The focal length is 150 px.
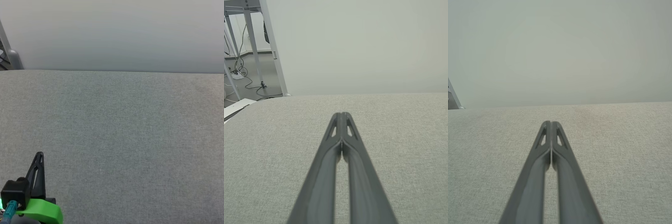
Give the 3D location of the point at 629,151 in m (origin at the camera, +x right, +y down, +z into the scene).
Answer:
(0.115, 0.066, 0.267)

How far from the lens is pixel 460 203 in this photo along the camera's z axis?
0.651 ft

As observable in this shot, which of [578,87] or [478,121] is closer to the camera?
[478,121]

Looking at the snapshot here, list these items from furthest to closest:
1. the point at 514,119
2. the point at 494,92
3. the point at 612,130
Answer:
the point at 494,92
the point at 514,119
the point at 612,130

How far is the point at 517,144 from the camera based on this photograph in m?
0.297

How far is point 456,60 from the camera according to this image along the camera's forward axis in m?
0.626

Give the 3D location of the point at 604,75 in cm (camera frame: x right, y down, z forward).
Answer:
(16.2, -13.3, 57.7)

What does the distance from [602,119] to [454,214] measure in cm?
31.4

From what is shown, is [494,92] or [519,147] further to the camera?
[494,92]

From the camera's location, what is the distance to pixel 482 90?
26.73 inches

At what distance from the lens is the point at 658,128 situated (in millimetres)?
317

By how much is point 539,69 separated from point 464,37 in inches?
13.20

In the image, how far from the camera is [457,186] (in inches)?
8.76

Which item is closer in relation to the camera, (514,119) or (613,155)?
(613,155)

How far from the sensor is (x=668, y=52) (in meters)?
0.520

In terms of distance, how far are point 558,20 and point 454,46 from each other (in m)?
0.453

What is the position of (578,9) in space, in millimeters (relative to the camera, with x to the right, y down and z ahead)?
(58, -323, 486)

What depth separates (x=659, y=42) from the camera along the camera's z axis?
20.03 inches

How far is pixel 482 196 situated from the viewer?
0.207 m

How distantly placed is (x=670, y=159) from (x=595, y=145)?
114 mm

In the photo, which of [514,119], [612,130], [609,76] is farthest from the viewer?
[609,76]

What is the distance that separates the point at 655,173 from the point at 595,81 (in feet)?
1.365

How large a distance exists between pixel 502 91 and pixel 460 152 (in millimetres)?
420
